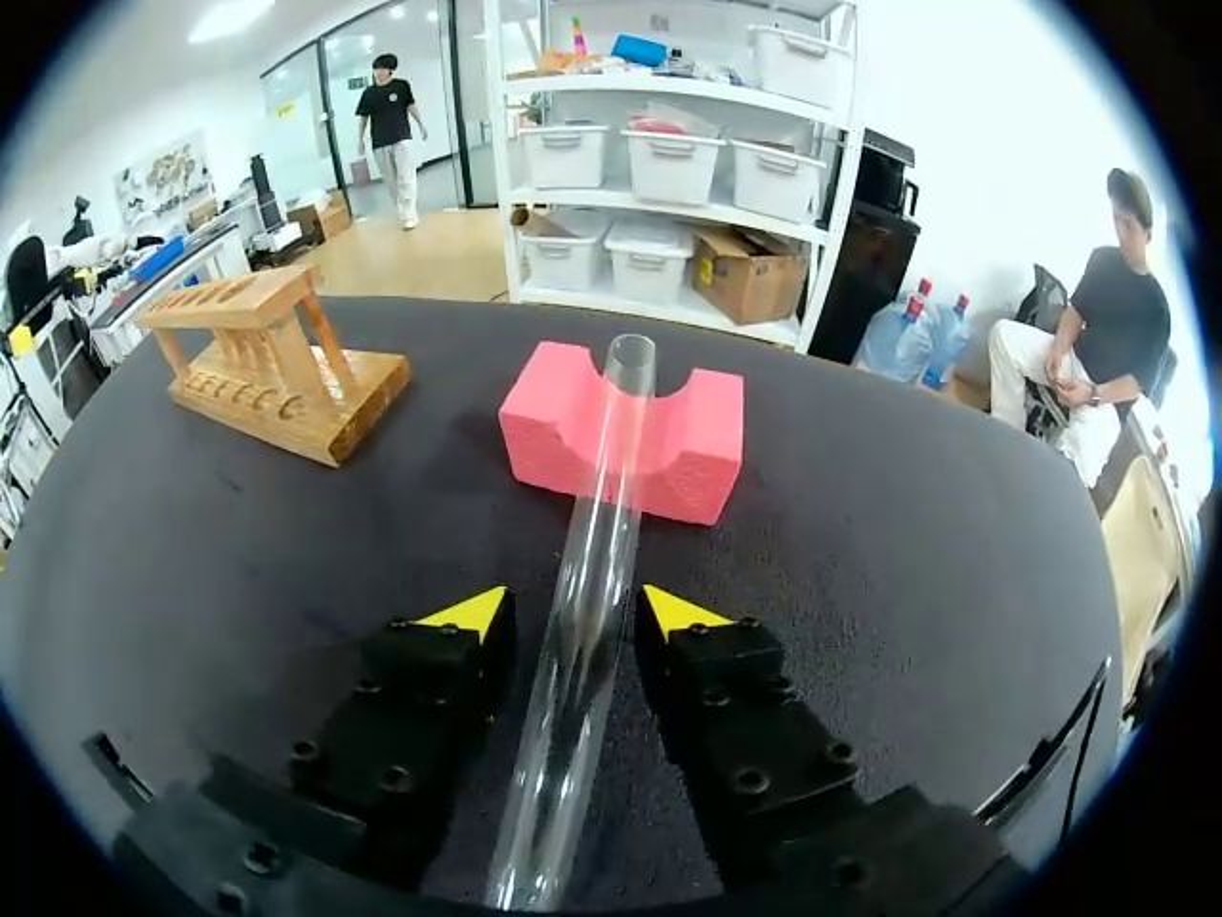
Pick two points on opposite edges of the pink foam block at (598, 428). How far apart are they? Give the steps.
Physical span ≈ 7.9 cm
Edges: (499, 410), (741, 454)
Apparent span = √((741 − 499)² + (454 − 410)²) = 246 px
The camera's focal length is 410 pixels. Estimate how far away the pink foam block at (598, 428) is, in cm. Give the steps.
Distance = focal length × physical span / apparent span = 410 × 7.9 / 246 = 13.2 cm
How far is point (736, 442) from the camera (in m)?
0.12
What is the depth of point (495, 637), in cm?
8.7
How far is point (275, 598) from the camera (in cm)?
11.6
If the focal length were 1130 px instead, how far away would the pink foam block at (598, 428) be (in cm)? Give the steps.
Distance = focal length × physical span / apparent span = 1130 × 7.9 / 246 = 36.3 cm
